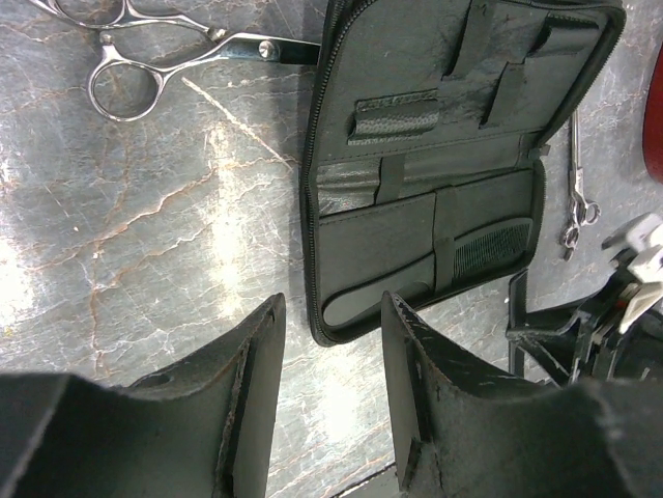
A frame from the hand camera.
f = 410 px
Query: Does the open case at 435,42 lie closer than 30 cm to the tips of the claw? (Y/N)
Result: Y
